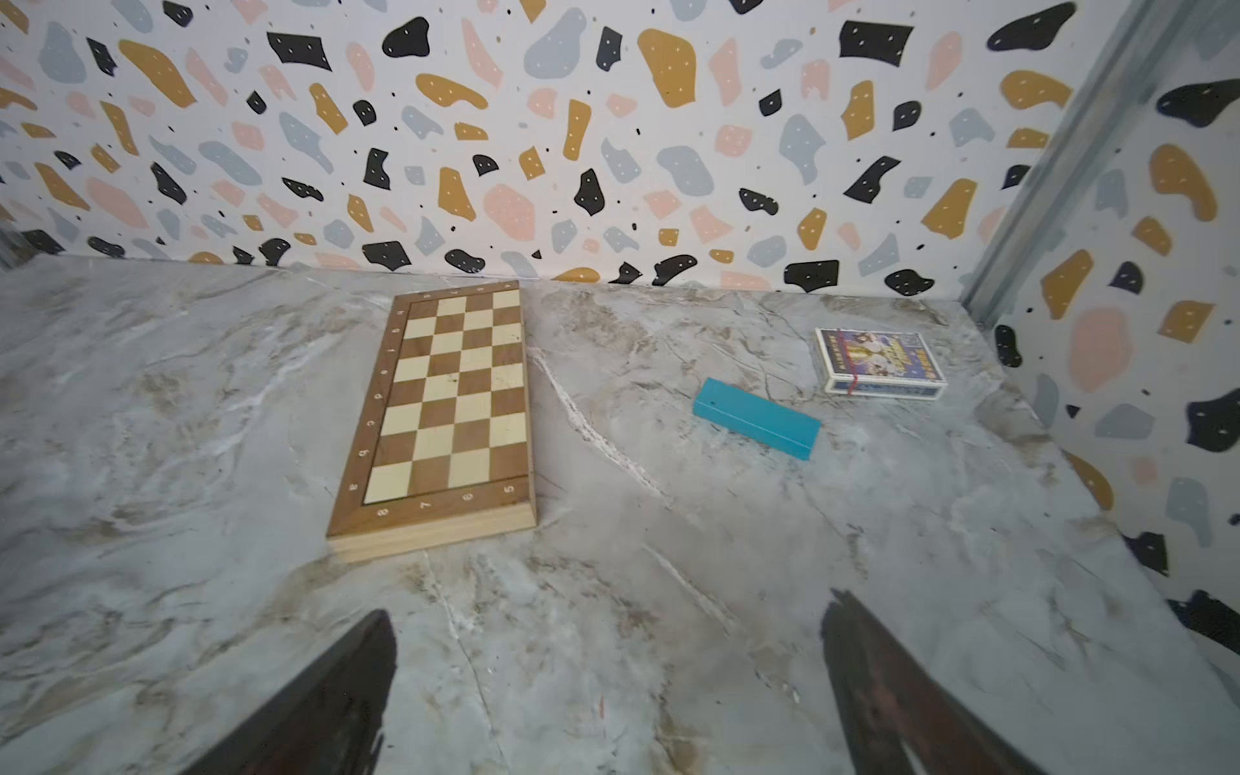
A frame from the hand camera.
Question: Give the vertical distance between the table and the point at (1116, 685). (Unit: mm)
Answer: 0 millimetres

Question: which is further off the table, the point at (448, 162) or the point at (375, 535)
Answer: The point at (448, 162)

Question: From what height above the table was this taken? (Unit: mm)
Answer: 263 millimetres

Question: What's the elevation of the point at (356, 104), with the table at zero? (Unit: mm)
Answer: 152 millimetres

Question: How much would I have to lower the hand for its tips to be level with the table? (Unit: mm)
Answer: 160 millimetres

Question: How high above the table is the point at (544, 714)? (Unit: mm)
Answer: 0 millimetres

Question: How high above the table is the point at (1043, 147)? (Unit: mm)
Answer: 125 millimetres

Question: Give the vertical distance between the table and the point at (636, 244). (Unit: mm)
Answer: 28 millimetres

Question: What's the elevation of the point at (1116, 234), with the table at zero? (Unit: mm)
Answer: 91 millimetres

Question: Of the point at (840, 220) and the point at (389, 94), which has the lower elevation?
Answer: The point at (840, 220)

